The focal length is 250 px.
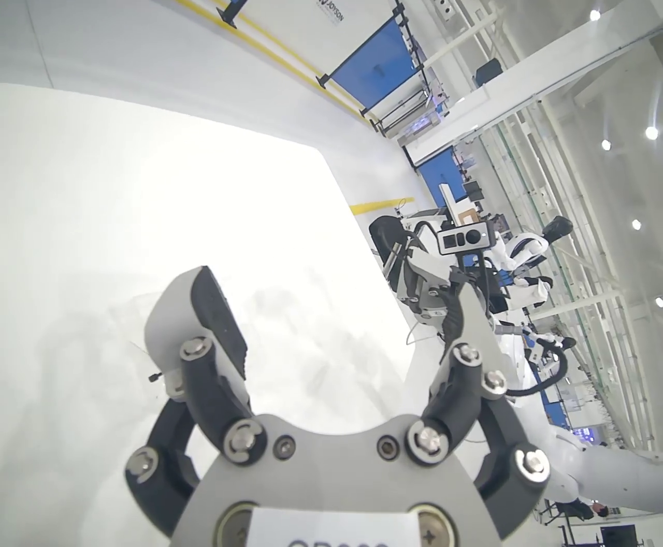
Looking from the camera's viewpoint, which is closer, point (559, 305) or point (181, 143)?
point (181, 143)

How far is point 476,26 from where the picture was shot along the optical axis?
3651mm

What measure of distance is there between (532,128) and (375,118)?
9.435ft

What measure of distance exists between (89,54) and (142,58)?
263 millimetres

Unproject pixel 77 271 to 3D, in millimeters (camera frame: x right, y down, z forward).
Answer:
(-210, -2, 188)

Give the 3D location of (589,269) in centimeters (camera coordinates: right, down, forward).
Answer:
(496.8, -8.0, 456.4)

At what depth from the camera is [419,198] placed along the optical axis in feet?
17.57

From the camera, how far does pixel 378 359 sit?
19.49 inches

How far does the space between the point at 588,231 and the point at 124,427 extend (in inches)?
258.79

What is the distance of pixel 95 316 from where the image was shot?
0.19 m

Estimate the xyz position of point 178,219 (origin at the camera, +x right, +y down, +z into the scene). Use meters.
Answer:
(-0.179, -0.061, 0.275)

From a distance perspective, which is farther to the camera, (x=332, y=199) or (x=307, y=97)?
(x=307, y=97)

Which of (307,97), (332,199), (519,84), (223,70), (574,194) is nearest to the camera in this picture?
(332,199)

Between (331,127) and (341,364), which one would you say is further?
(331,127)

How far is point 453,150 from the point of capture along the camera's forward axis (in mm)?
5350

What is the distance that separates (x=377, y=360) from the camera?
490mm

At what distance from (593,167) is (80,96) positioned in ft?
20.39

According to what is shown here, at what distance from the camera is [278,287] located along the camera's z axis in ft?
1.18

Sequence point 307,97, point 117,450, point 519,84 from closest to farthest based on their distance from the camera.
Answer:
point 117,450 < point 307,97 < point 519,84

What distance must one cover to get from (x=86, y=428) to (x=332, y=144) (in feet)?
9.91

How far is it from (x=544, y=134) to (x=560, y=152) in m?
0.46

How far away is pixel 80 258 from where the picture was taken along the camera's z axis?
192mm

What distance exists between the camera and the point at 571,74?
3.22m
